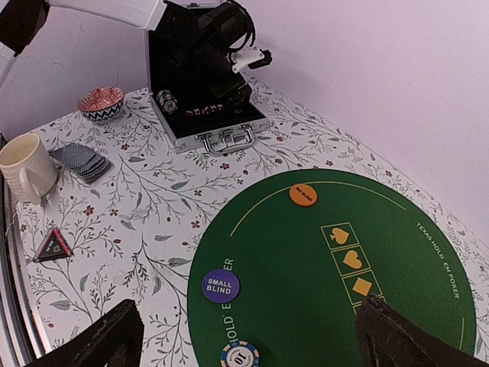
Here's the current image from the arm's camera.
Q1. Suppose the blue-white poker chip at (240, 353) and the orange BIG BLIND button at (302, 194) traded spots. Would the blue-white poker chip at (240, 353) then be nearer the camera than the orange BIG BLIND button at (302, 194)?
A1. no

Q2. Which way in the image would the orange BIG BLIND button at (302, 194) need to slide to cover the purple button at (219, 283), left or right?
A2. left

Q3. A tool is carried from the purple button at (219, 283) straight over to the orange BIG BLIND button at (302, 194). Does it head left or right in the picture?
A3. right

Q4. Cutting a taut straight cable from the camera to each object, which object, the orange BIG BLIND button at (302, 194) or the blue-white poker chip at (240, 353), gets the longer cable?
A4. the orange BIG BLIND button

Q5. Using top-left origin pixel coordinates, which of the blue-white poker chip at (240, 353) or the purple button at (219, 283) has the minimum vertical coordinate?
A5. the purple button

